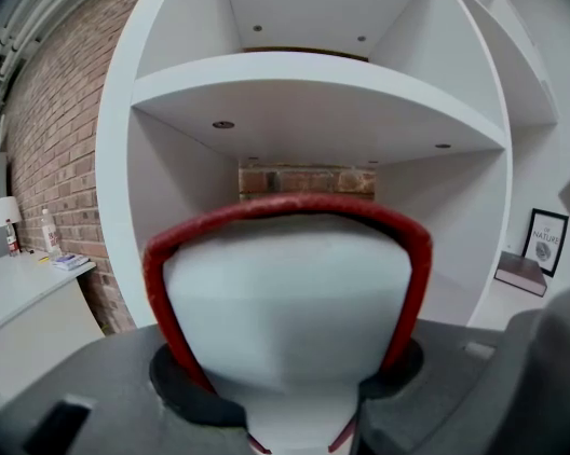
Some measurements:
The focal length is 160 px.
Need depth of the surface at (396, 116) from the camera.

Depth: 7.6 cm.

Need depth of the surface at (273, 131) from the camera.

Depth: 12.2 cm.

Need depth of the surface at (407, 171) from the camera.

Depth: 18.9 cm.

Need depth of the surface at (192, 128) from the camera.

Depth: 10.0 cm.

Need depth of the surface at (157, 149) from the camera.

Depth: 7.9 cm.

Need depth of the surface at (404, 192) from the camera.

Depth: 20.1 cm.

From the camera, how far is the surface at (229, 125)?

Around 10.4 cm.

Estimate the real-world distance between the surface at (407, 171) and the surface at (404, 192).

Straight line: 3.0 cm.

